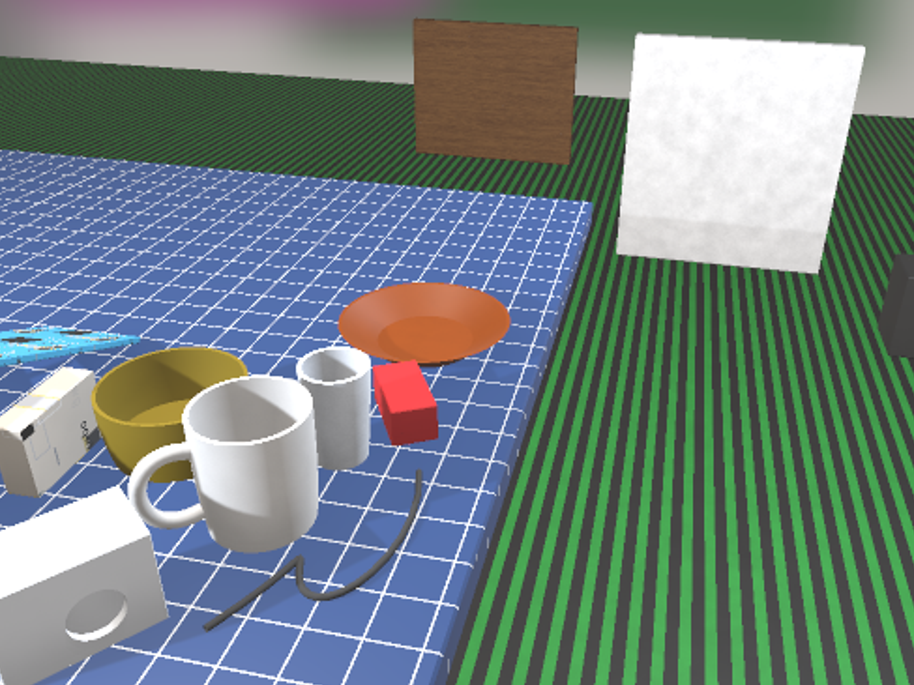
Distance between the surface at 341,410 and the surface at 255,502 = 3.5 inches
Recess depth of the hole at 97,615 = 0.2 inches
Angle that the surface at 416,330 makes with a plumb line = 90 degrees
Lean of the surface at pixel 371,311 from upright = 56 degrees
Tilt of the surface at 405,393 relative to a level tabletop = 0 degrees
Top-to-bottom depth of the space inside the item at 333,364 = 2.8 inches
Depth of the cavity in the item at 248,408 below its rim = 3.0 inches
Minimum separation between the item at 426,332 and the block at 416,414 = 0.3 inches
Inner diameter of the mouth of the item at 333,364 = 1.7 inches
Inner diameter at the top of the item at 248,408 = 2.7 inches
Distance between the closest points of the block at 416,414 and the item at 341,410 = 0.6 inches
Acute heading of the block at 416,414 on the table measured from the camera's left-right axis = 74 degrees
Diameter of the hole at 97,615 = 1.2 inches
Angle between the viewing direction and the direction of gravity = 61 degrees
